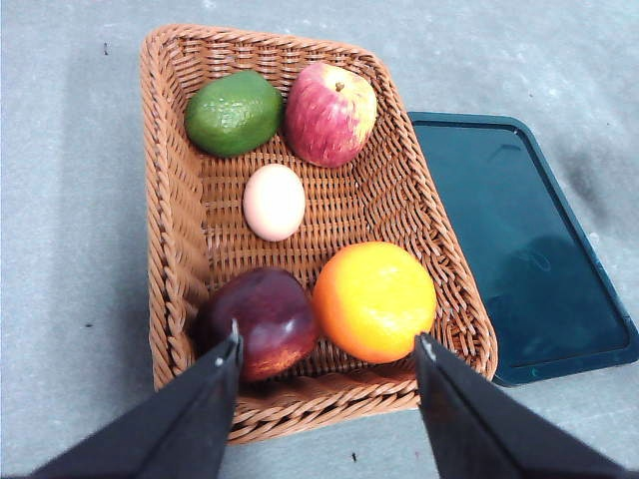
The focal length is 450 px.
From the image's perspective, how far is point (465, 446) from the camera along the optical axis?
0.088 metres

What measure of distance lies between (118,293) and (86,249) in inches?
1.55

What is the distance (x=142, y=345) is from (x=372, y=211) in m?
0.195

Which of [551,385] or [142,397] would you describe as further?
[551,385]

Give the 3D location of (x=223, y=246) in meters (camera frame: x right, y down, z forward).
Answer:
(-0.077, 0.006, 0.322)

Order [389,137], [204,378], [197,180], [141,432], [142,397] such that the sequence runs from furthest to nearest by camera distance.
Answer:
1. [389,137]
2. [197,180]
3. [142,397]
4. [204,378]
5. [141,432]

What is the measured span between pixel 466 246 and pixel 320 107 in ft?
0.572

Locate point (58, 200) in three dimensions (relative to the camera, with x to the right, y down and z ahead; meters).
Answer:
(-0.191, -0.027, 0.318)

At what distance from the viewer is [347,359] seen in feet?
0.998

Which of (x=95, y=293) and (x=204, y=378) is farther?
(x=95, y=293)

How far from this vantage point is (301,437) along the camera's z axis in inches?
11.17

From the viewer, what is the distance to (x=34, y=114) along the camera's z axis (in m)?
0.348

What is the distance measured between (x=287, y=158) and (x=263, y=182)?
0.072 m

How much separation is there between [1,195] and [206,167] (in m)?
0.136

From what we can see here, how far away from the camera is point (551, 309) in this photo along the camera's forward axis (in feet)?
1.268

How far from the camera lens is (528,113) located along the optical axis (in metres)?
0.532

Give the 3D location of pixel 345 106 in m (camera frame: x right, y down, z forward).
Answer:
(0.010, -0.097, 0.331)

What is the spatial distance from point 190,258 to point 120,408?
9.4 cm

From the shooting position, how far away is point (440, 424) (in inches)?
4.01

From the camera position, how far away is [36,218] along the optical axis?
0.307 metres

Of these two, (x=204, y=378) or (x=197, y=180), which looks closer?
(x=204, y=378)

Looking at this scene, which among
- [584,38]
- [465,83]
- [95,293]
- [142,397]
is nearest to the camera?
[142,397]

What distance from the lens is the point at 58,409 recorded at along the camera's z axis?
25.5 centimetres
